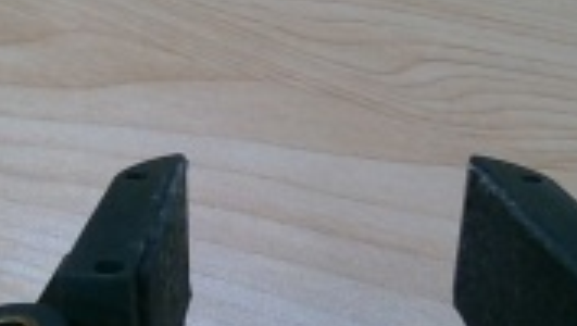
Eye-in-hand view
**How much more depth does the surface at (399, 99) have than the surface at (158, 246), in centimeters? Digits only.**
10.9

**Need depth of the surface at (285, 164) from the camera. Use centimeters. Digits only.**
17.5

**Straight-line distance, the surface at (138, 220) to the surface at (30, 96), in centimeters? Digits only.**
11.3

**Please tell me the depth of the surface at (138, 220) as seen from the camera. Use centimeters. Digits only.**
8.6

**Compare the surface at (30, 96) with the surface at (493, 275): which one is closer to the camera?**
surface at (493, 275)

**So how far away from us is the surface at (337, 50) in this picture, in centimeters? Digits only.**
20.4

